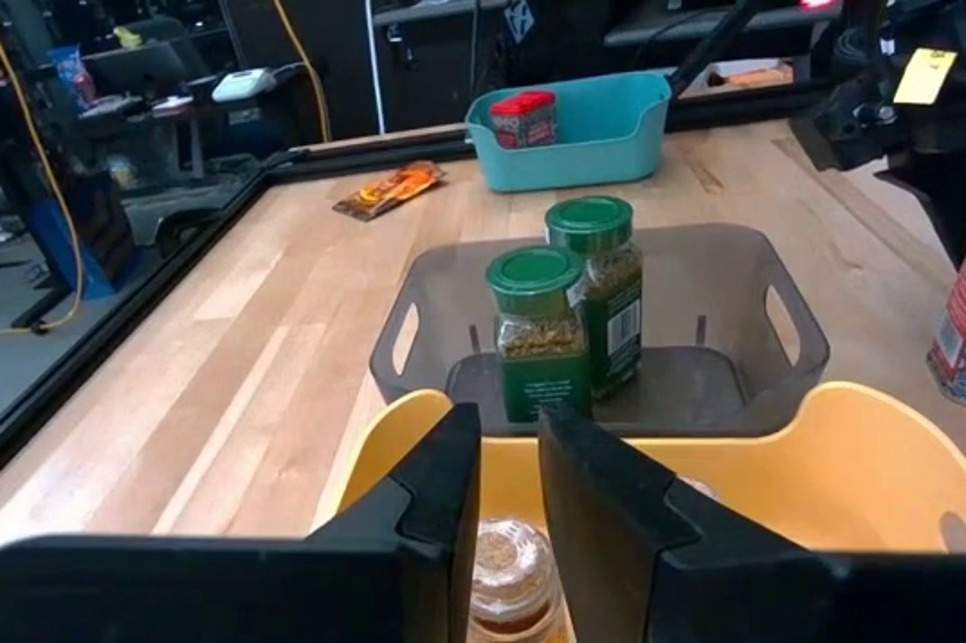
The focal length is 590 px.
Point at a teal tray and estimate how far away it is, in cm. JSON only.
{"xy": [615, 105], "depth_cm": 67.4}
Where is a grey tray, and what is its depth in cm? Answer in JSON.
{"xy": [734, 359], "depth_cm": 35.2}
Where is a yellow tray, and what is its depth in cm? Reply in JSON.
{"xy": [858, 479], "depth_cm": 22.0}
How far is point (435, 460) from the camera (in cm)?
7.8
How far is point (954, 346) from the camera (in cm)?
30.5
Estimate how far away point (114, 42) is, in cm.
255.9
